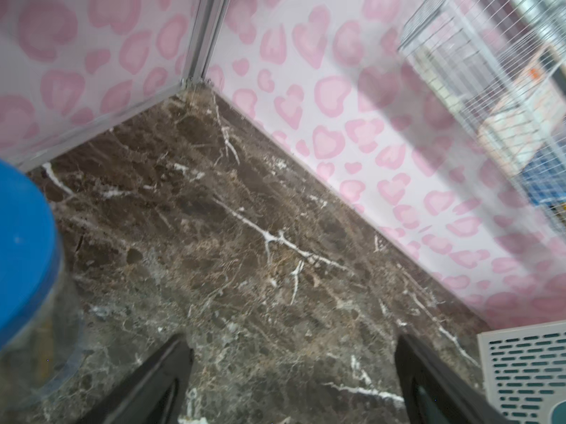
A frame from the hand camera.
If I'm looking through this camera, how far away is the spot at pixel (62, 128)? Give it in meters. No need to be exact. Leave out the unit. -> 0.33
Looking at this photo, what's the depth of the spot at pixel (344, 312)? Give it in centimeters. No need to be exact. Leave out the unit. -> 38
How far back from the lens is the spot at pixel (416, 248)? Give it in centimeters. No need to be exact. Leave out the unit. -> 59
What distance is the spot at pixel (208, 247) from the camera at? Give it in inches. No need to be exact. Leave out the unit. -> 13
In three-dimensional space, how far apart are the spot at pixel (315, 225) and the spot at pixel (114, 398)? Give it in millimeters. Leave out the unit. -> 398
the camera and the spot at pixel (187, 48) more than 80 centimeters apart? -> No
